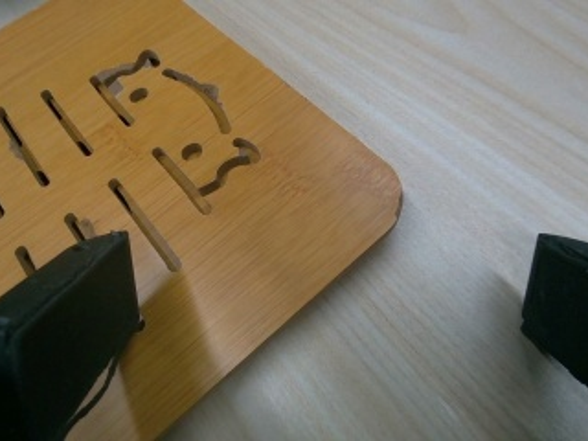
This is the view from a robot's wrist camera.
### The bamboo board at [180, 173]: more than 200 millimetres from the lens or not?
no

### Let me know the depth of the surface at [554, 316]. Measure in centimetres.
It's 7.7 centimetres away.

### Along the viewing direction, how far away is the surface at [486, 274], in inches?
4.0 inches.

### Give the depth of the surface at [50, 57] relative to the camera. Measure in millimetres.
131 millimetres, roughly.

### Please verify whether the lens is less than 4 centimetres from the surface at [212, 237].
no

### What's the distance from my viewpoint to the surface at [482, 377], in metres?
I'd say 0.092 metres.

